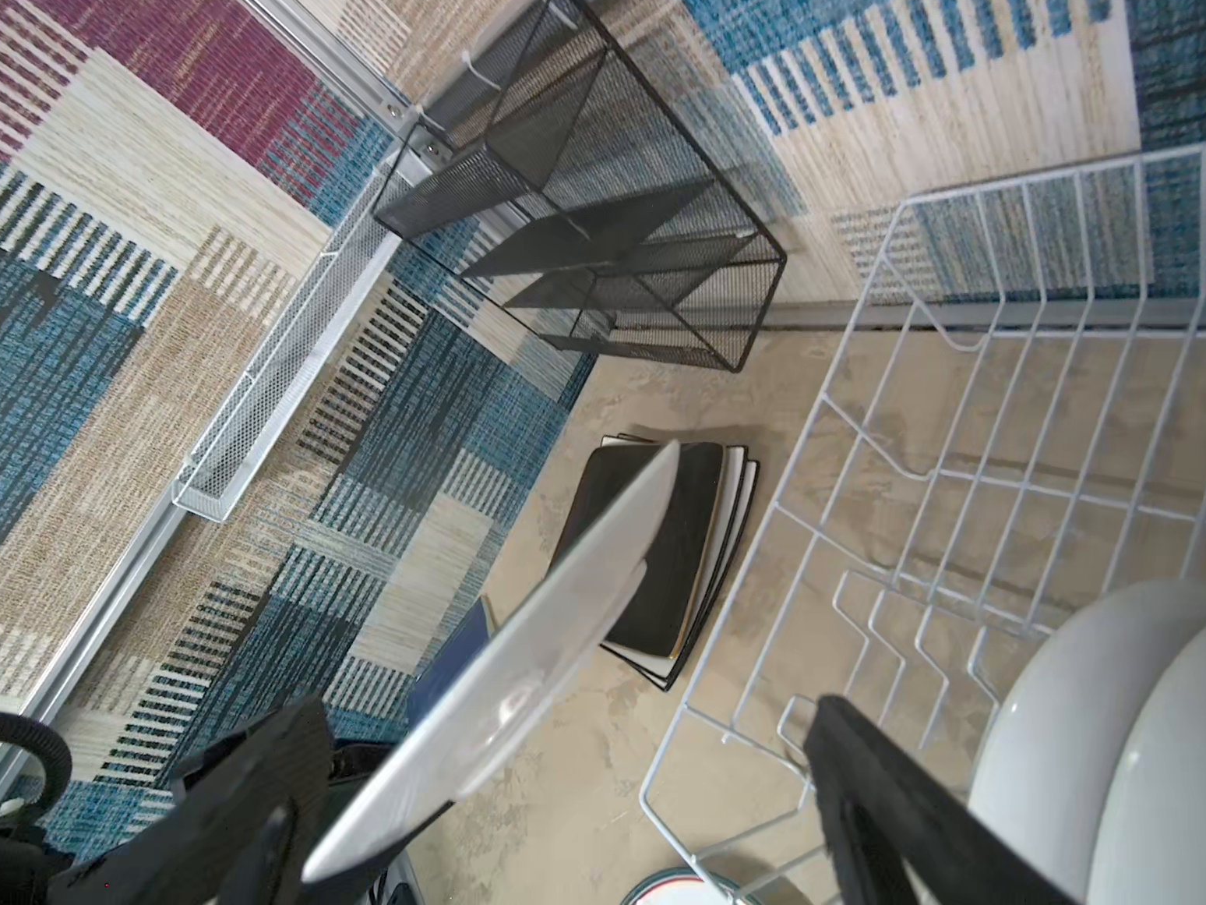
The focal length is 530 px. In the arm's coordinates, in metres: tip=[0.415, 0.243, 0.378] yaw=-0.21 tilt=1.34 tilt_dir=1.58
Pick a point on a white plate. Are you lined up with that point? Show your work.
White plate: at (1069, 715)
Spot straight below the gripper: (1023, 899)
Error right in the image ≈ 0.065 m
Error up in the image ≈ 0.030 m
Image right, in the arm's axes = (cos(yaw), sin(yaw)) = (cos(-0.21), sin(-0.21)) = (0.978, -0.208)
Image up, in the arm's axes = (-sin(yaw), cos(yaw)) = (0.208, 0.978)
Move = error right × image right + error up × image up = 0.065 × (0.978, -0.208) + 0.030 × (0.208, 0.978) = (0.070, 0.016) m
Goal = tip + move = (0.415, 0.243) + (0.070, 0.016) = (0.485, 0.259) m
Distance to move = √(0.070² + 0.016²) = 0.072 m
Lined up (within 0.02 m)? 0.072 ≥ 0.02, so no
